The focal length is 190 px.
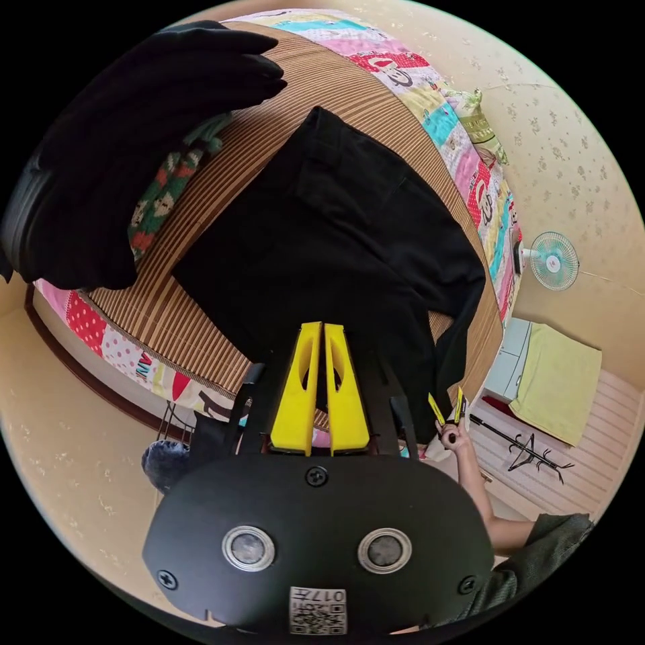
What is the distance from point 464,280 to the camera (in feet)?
1.419

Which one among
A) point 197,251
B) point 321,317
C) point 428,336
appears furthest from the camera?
point 428,336

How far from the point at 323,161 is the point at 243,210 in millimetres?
156

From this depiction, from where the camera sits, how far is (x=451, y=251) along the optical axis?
39.8cm

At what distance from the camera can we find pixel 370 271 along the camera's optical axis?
1.067ft

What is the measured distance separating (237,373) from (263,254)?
0.187m

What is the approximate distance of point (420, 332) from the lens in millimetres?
441

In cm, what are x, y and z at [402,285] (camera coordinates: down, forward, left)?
(-9.1, 36.5, -15.7)

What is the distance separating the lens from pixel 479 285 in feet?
1.443

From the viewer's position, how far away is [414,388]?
495mm

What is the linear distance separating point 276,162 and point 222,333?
0.893ft

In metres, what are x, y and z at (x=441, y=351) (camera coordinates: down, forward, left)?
(0.069, 0.516, -0.354)

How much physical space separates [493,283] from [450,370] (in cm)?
49.4

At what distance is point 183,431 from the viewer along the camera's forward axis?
743mm

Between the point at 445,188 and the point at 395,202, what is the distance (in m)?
0.276

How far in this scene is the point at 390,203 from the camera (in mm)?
319

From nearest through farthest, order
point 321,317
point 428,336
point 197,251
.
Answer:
point 197,251 → point 321,317 → point 428,336

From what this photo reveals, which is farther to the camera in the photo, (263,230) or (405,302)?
(405,302)

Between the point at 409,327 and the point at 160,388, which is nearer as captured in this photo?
the point at 160,388

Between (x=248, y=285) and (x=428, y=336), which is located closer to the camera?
(x=248, y=285)

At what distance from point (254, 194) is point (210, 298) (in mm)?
163

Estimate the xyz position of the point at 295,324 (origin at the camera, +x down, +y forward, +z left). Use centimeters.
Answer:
(-0.8, 29.5, 4.7)

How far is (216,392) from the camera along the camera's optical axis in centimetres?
26.9
